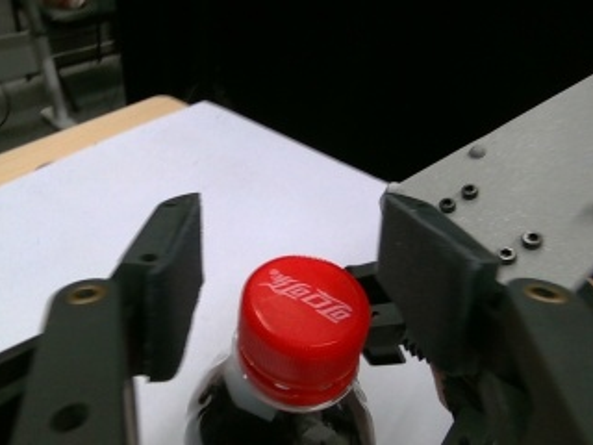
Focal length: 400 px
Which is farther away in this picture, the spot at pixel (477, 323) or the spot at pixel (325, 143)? spot at pixel (325, 143)
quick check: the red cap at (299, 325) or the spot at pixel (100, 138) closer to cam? red cap at (299, 325)
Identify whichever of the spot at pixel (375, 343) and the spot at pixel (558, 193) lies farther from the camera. spot at pixel (375, 343)
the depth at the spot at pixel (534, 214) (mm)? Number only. 111
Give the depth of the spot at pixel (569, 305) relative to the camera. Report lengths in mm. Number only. 70
